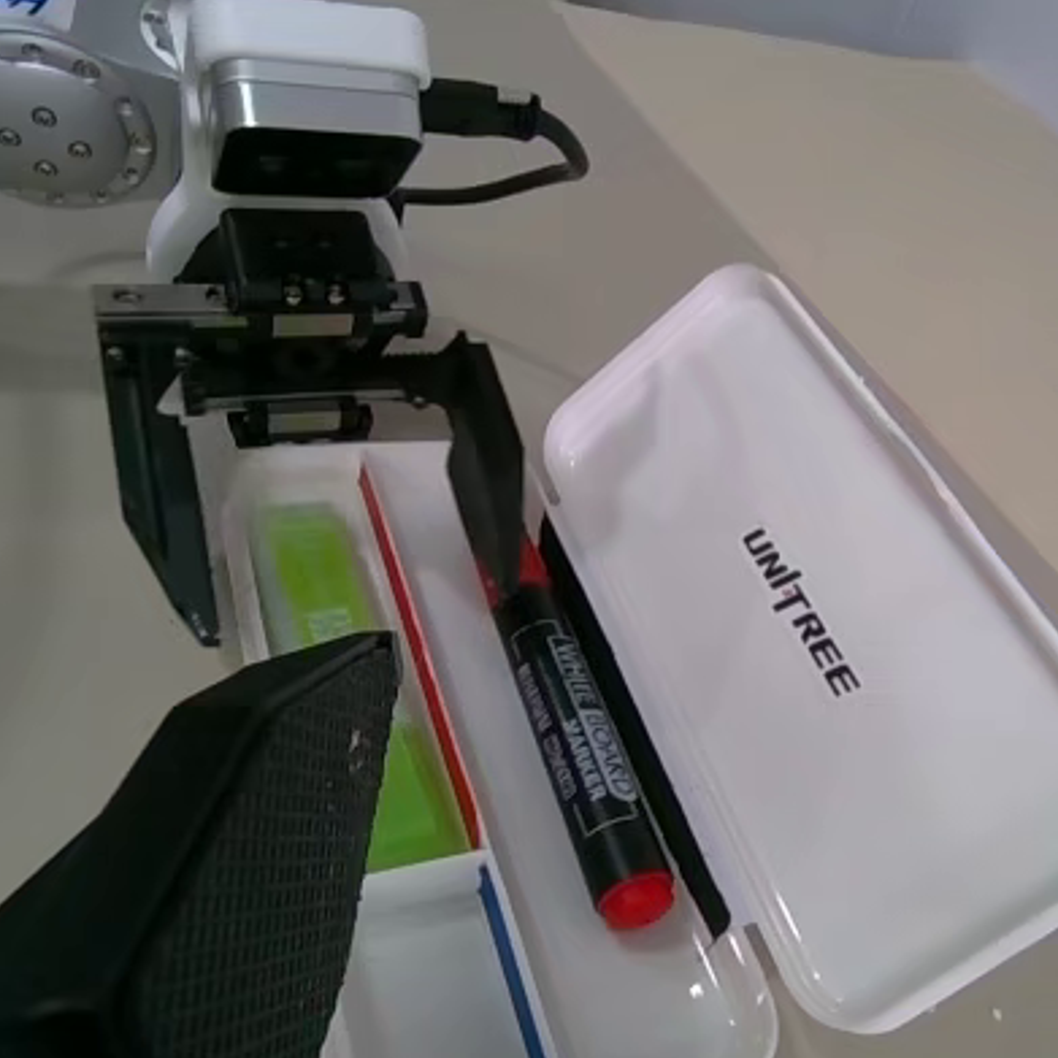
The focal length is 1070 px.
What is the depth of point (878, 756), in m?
0.251
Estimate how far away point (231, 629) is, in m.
0.282
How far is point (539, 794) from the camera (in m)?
0.271
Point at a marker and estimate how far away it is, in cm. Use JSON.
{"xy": [623, 861], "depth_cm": 24.2}
